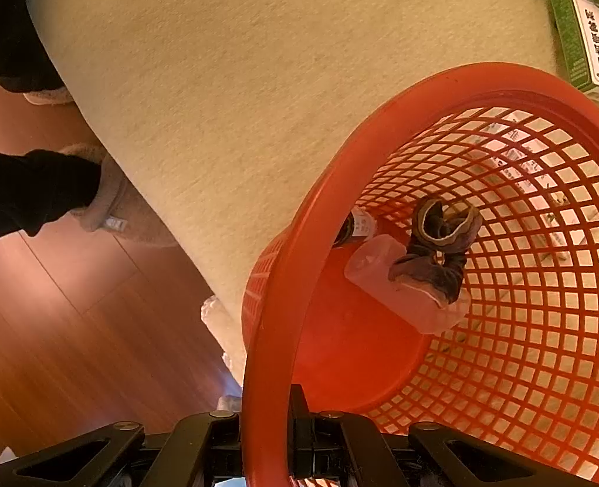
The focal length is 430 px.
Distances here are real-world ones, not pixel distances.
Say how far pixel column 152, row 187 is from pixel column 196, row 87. Straight line: 7.8 cm.
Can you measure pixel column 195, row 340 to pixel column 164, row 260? Close to 20.3 cm.
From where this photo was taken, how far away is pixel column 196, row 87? Close to 29.0 cm.
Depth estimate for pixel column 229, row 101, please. Depth: 29.5 cm.
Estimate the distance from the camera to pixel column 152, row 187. 30.6 cm or so.
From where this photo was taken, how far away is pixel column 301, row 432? It's 9.7 cm away.
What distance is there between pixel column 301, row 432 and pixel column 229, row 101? ~24.9 cm
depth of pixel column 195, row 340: The camera is 101.2 cm from pixel column 195, row 340.
